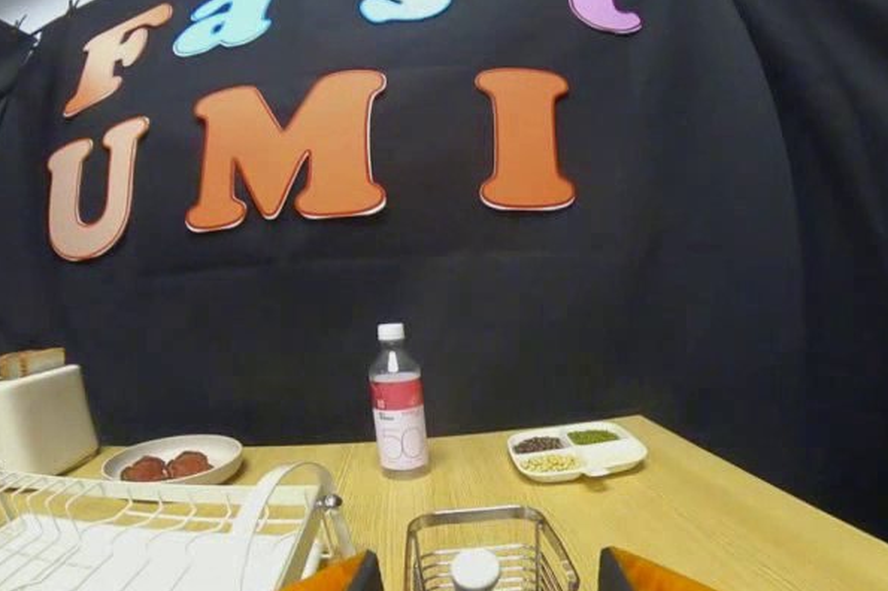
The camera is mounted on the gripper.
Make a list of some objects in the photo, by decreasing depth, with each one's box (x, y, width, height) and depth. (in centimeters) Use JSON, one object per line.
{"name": "orange letter", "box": [475, 69, 100, 141], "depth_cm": 73.3}
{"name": "orange letter", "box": [185, 70, 202, 163], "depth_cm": 69.4}
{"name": "white divided plate", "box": [101, 434, 142, 53], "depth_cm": 58.5}
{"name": "plastic bottle", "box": [369, 322, 61, 156], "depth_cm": 51.6}
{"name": "white divided plate", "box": [506, 421, 142, 63], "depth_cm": 50.1}

